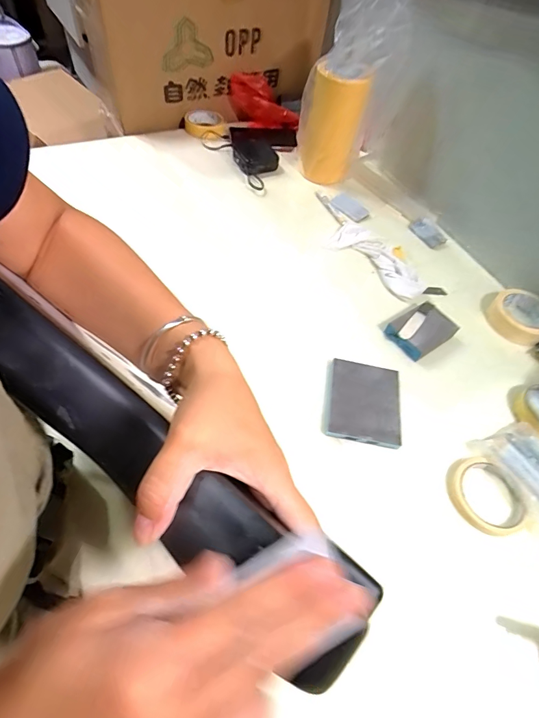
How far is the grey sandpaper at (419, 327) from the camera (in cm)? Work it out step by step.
Edges: (396, 345), (443, 313)
True size ≈ 9.0 cm
Size in the image = √((443 − 396)² + (345 − 313)²) = 57 px
Focal length ≈ 380 px
Distance = focal length × true size / size in the image = 380 × 9.0 / 57 = 60.0 cm
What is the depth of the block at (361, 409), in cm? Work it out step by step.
Edges: (361, 363), (361, 442)
True size ≈ 10.9 cm
Size in the image = 442 − 363 = 79 px
Distance = focal length × true size / size in the image = 380 × 10.9 / 79 = 52.4 cm
